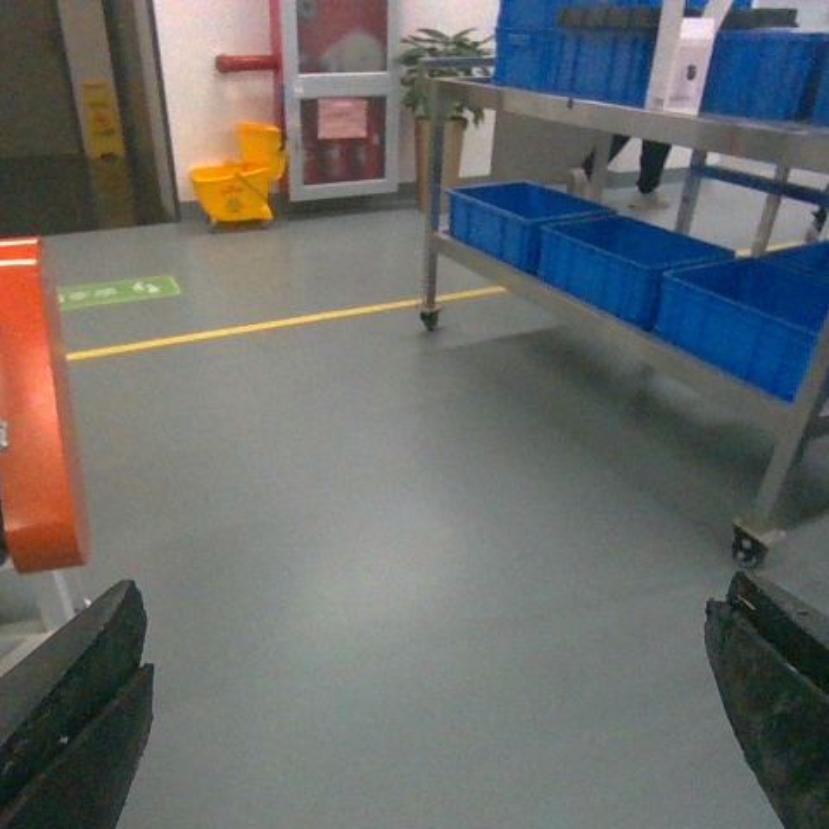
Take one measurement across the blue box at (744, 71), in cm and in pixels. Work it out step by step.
Physical span ≈ 21.1 cm
Endpoints: (710, 66), (806, 80)
Span in pixels = √((806 − 710)² + (80 − 66)²) = 97 px
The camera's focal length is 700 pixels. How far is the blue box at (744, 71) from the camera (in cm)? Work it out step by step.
Depth = focal length × physical span ÷ span in pixels = 700 × 21.1 ÷ 97 = 152.3 cm
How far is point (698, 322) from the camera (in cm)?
159.8
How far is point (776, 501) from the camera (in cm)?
147.4
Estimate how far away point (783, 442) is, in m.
1.42
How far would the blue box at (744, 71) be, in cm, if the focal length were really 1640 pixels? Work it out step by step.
Depth = focal length × physical span ÷ span in pixels = 1640 × 21.1 ÷ 97 = 356.7 cm
